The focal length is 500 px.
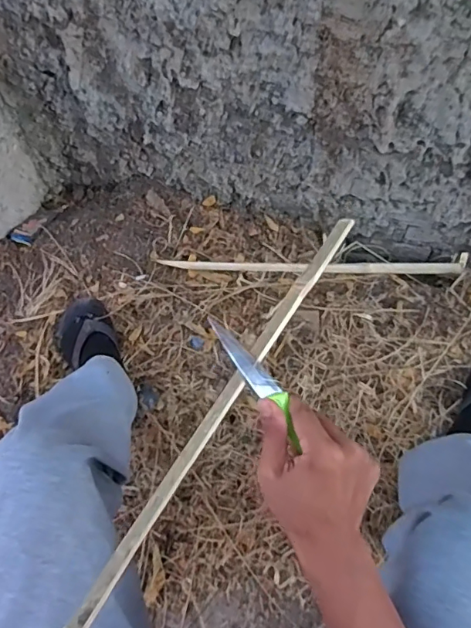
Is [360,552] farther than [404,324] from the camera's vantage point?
No

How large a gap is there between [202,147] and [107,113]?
0.195m

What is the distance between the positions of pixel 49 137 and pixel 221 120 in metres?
0.397

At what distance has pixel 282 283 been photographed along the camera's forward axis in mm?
1014

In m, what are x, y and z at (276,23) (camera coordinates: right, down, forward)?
(0.064, -0.457, 0.758)

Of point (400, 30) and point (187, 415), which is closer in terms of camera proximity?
point (400, 30)

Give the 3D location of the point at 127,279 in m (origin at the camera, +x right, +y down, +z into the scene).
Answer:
(-0.224, -0.075, 1.037)

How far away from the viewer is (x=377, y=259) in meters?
1.103

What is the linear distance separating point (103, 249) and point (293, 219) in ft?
1.372

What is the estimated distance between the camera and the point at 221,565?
2.641 feet

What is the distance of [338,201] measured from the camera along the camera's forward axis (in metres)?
1.026

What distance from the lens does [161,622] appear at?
2.552 ft

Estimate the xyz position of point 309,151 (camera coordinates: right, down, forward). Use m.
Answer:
(0.143, -0.315, 0.943)

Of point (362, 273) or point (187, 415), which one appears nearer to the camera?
point (187, 415)

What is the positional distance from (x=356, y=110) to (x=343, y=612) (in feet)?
2.465

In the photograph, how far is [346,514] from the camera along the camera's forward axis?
1.292 ft

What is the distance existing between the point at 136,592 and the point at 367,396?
50.7 cm

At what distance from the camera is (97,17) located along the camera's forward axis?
0.816 m

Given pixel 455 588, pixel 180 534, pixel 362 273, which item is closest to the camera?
pixel 455 588

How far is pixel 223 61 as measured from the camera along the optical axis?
837mm

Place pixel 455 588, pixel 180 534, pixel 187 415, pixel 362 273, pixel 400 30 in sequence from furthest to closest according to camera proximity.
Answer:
1. pixel 362 273
2. pixel 187 415
3. pixel 180 534
4. pixel 400 30
5. pixel 455 588

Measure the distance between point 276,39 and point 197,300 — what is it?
487 mm

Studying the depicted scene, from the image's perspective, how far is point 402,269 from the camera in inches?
41.57
